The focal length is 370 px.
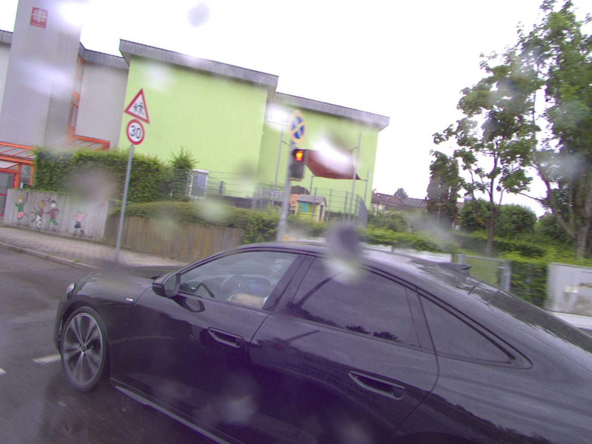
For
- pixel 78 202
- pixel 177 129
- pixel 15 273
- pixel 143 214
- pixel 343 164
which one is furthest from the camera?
pixel 177 129

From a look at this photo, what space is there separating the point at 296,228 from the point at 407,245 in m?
2.91

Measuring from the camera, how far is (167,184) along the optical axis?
14610 millimetres

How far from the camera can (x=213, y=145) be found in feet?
79.4

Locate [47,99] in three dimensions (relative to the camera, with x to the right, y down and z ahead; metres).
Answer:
(-13.80, -6.54, 21.13)

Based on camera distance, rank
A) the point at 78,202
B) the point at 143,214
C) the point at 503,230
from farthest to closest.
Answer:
the point at 503,230 > the point at 78,202 > the point at 143,214

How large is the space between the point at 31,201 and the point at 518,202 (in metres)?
31.6

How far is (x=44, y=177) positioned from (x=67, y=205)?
2843 mm

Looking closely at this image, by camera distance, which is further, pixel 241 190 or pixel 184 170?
pixel 241 190

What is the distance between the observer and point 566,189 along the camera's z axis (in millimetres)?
17966

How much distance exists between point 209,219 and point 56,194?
6.83m

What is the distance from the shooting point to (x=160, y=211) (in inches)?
459

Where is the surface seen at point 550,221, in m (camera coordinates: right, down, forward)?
(20.16, -0.05, 28.15)

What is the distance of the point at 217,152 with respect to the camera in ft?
79.5

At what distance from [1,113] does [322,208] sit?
22818 millimetres

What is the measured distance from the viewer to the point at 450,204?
34.8 m

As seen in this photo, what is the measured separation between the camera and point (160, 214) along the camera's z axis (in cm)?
1163

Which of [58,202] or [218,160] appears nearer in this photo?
[58,202]

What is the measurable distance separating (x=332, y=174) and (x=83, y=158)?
1105 centimetres

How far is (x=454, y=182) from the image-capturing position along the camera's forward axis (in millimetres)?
22770

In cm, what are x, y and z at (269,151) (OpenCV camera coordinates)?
(-194, -510, 2756)

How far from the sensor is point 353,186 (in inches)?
1130

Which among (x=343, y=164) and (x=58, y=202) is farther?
(x=343, y=164)
